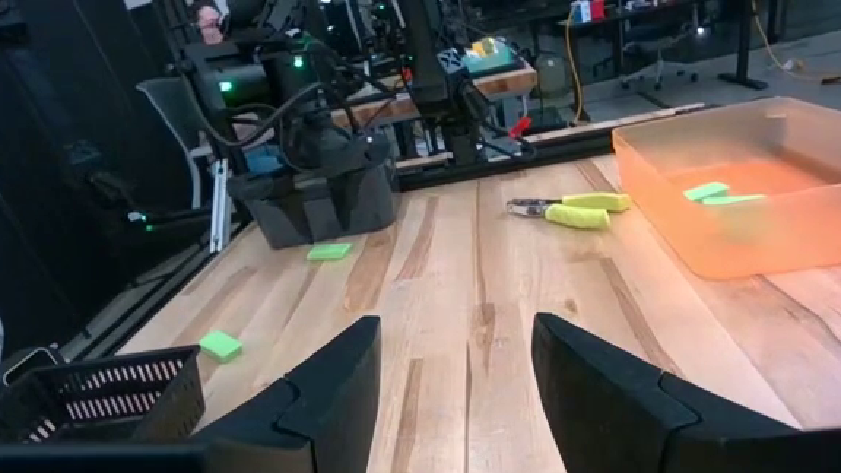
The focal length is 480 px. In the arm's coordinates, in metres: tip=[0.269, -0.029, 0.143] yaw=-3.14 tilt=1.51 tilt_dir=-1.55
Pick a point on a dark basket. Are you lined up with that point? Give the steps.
Dark basket: pixel (126, 399)
Spot straight below the gripper: below the image
Error right in the image ≈ -0.280 m
Error up in the image ≈ 0.199 m
Image right, in the arm's axes = (cos(yaw), sin(yaw)) = (cos(-3.14), sin(-3.14)) = (-1.000, -0.002)
Image up, in the arm's axes = (-sin(yaw), cos(yaw)) = (0.002, -1.000)
Move = error right × image right + error up × image up = -0.280 × (-1.000, -0.002) + 0.199 × (0.002, -1.000) = (0.280, -0.198) m
Target = tip + move = (0.269, -0.029) + (0.280, -0.198) = (0.549, -0.227) m
Distance to move = √(0.280² + (-0.198)²) = 0.343 m
Lined up (within 0.02 m)? 0.343 ≥ 0.02, so no
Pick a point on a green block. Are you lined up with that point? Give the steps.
Green block: pixel (221, 345)
Spot straight below the gripper: below the image
Error right in the image ≈ -0.233 m
Error up in the image ≈ 0.271 m
Image right, in the arm's axes = (cos(yaw), sin(yaw)) = (cos(-3.14), sin(-3.14)) = (-1.000, -0.002)
Image up, in the arm's axes = (-sin(yaw), cos(yaw)) = (0.002, -1.000)
Move = error right × image right + error up × image up = -0.233 × (-1.000, -0.002) + 0.271 × (0.002, -1.000) = (0.234, -0.271) m
Target = tip + move = (0.269, -0.029) + (0.234, -0.271) = (0.503, -0.300) m
Distance to move = √(0.234² + (-0.271)²) = 0.358 m
Lined up (within 0.02 m)? 0.358 ≥ 0.02, so no
